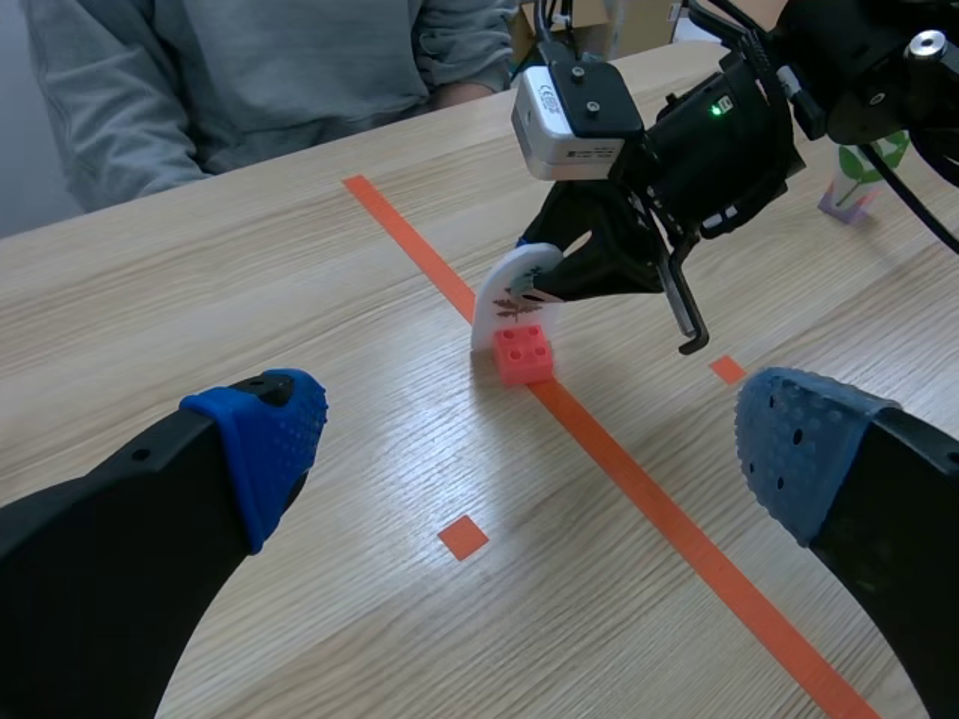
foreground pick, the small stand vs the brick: the brick
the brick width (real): 3.7 cm
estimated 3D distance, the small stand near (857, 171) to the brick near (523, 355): 34.0 cm
